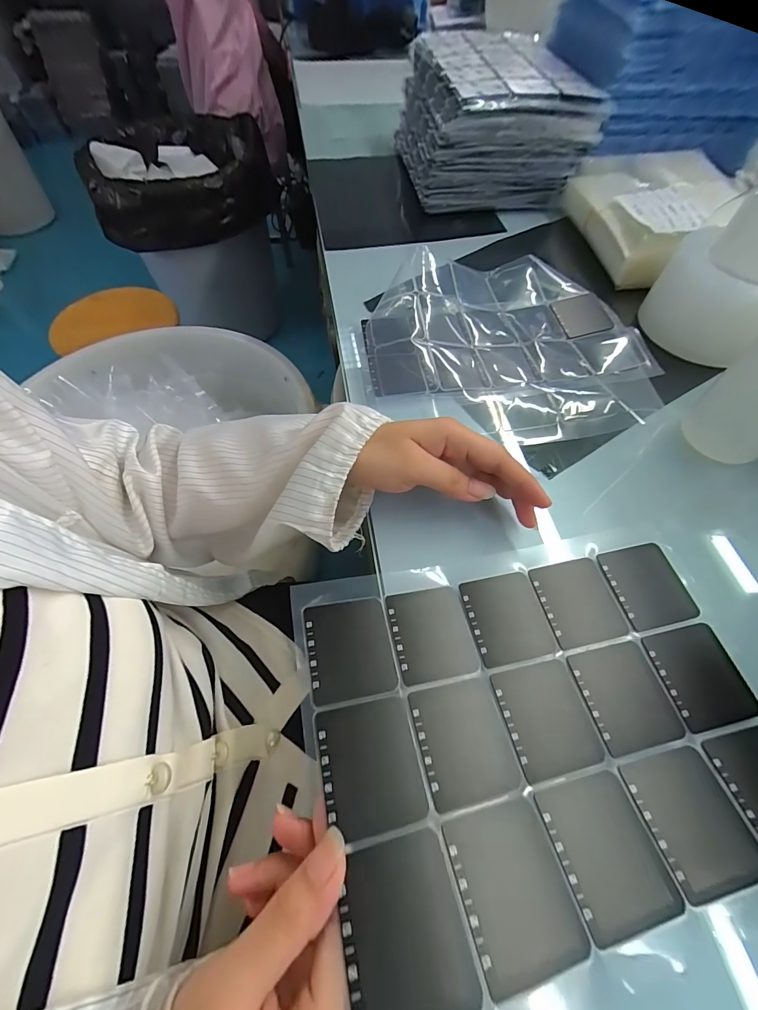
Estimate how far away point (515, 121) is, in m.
0.465
